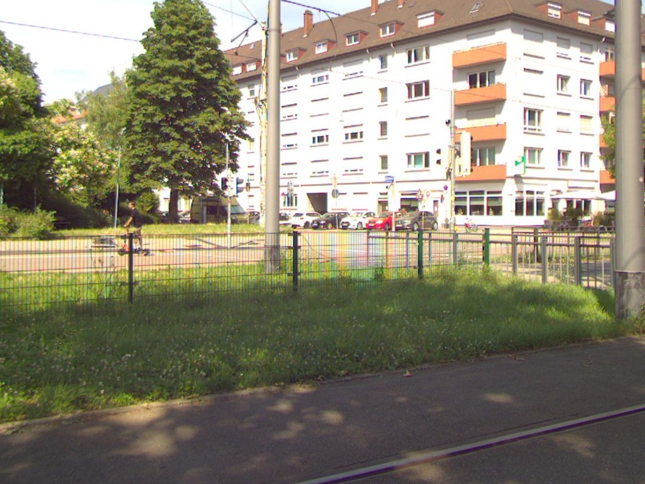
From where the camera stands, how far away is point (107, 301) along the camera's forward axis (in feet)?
26.2

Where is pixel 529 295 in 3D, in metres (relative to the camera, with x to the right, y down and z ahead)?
(3.07, 0.74, 9.59)

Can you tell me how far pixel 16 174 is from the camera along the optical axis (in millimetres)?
33747

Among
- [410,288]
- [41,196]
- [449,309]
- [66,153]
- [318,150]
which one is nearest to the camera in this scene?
[449,309]

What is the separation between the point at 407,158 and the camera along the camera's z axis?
176 ft

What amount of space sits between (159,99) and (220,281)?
34.9 metres

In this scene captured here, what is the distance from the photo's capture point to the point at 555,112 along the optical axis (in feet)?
166

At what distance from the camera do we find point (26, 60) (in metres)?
64.5

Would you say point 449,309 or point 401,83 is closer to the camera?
point 449,309

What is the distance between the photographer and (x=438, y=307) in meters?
8.13

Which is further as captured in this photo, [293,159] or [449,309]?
[293,159]

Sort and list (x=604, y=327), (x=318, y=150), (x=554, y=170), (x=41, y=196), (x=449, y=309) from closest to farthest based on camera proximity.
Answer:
(x=604, y=327) → (x=449, y=309) → (x=41, y=196) → (x=554, y=170) → (x=318, y=150)

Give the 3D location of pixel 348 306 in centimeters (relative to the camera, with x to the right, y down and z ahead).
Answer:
(32, 80, 825)

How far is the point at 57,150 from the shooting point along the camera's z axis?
31.0 meters

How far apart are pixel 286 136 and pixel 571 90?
2637cm

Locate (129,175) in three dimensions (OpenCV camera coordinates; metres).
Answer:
(-13.80, -4.52, 42.84)

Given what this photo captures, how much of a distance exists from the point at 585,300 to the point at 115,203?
4152 centimetres

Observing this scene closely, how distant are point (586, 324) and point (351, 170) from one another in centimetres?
5018

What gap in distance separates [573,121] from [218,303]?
49537 mm

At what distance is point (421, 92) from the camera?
51759 millimetres

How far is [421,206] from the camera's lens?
4982cm

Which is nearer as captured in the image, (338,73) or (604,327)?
(604,327)

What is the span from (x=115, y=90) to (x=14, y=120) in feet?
70.5
